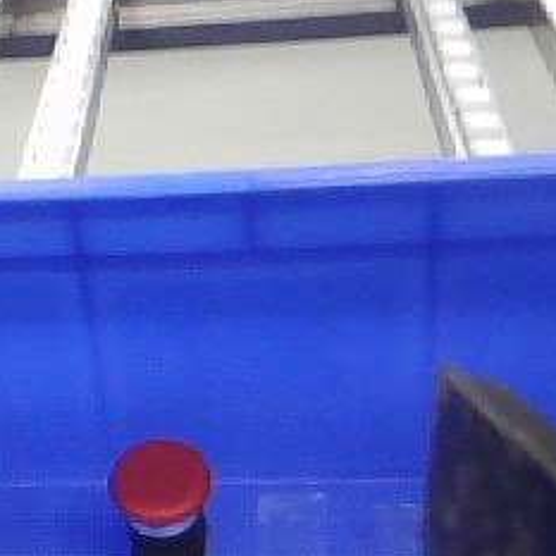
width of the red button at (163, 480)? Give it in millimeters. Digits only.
37
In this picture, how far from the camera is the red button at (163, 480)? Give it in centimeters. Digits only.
42.7
